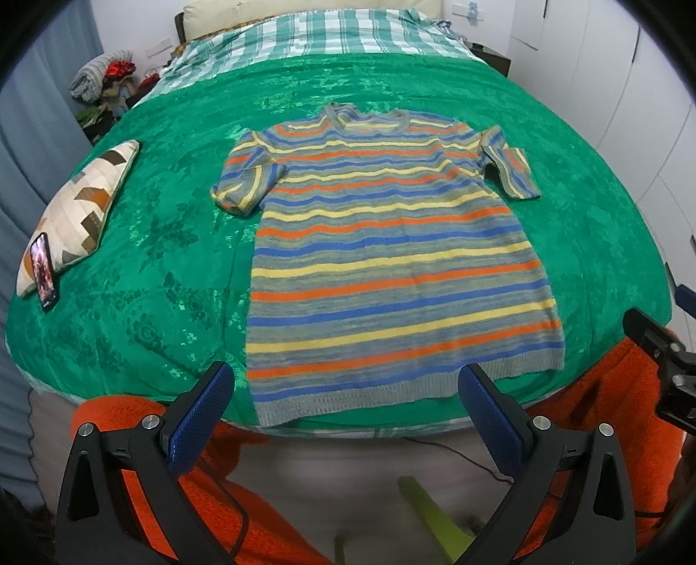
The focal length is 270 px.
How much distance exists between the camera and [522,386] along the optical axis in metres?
0.27

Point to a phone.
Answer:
(42, 271)

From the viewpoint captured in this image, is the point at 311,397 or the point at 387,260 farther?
the point at 387,260

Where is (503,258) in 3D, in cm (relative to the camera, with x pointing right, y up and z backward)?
(20.8, 3.7, -30.6)

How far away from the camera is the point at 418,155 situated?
38.9cm

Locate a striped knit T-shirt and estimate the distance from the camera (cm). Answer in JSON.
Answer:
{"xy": [386, 257], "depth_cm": 31.0}

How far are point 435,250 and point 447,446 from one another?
1.961 ft

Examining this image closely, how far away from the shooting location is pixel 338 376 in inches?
10.48

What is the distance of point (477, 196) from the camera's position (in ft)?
1.11

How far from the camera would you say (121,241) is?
0.35 meters

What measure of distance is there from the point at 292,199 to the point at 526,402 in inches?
17.66

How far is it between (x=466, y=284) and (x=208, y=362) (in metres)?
0.31

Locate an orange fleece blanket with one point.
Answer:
[609,412]

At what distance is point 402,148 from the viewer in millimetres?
399

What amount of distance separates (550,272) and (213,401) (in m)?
0.41

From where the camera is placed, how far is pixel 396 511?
53.6 cm

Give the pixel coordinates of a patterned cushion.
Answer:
(82,208)

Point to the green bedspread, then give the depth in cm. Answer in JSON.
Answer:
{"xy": [173, 260], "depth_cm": 32.0}

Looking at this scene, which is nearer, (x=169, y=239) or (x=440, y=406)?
(x=440, y=406)

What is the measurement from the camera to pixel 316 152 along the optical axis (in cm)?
40.1

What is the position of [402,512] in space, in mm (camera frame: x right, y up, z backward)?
(161, -624, -535)

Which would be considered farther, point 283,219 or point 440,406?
point 283,219
